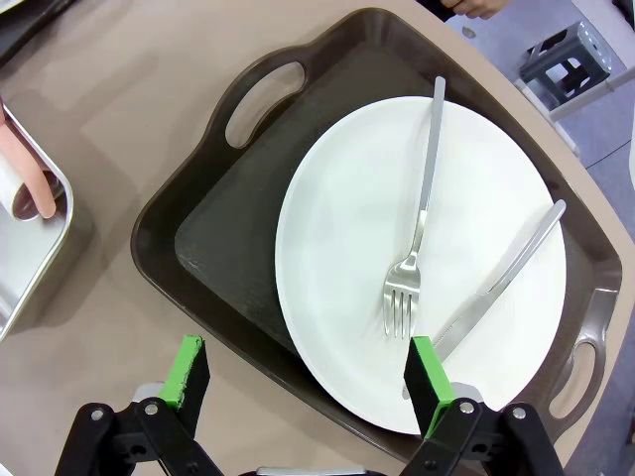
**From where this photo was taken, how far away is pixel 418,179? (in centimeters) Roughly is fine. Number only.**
25

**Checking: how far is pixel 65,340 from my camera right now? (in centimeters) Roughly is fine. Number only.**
21

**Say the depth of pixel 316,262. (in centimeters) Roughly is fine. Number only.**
23

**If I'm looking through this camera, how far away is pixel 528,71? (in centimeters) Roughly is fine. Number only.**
141

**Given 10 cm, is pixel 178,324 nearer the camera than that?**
No.

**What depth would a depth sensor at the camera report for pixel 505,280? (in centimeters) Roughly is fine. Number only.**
26

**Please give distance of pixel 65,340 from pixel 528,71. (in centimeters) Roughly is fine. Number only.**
194

